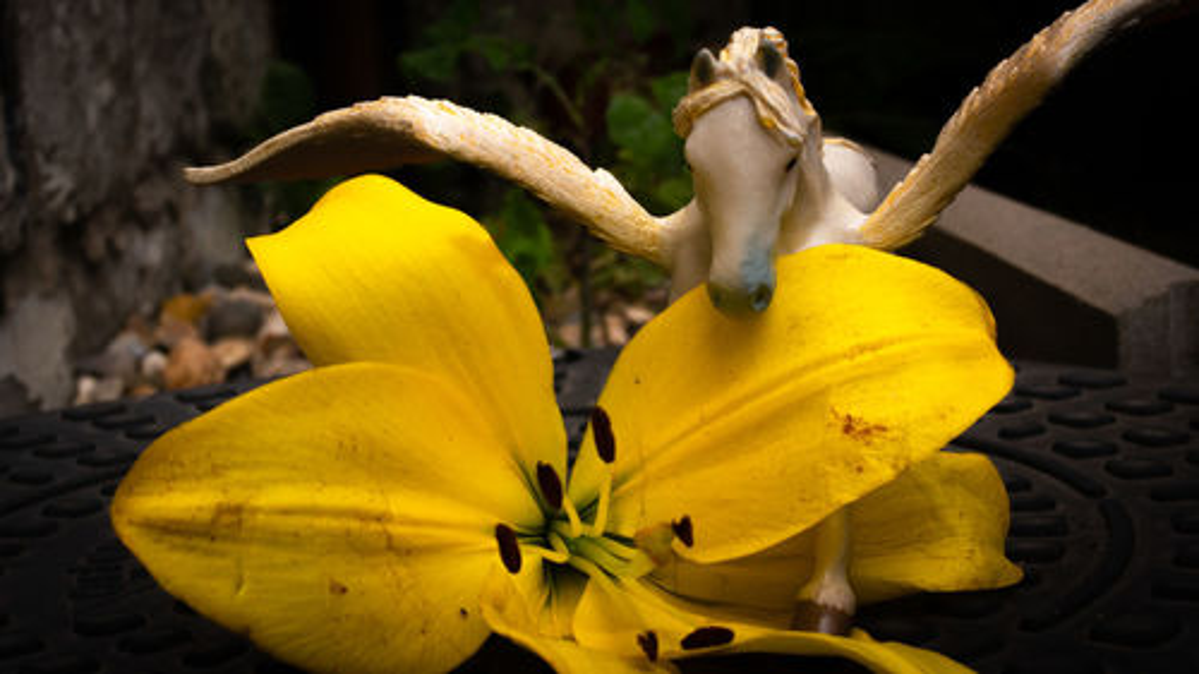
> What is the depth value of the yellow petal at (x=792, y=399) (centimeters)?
I'd say 29.3cm.
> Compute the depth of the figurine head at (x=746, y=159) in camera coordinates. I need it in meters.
Depth: 0.295m.
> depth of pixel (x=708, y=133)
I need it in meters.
0.295m from the camera.
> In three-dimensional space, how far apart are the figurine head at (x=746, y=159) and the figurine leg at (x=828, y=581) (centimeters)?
approx 6.7cm
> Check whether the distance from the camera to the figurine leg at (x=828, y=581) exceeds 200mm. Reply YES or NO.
YES
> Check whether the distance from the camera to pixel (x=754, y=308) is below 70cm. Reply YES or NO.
YES
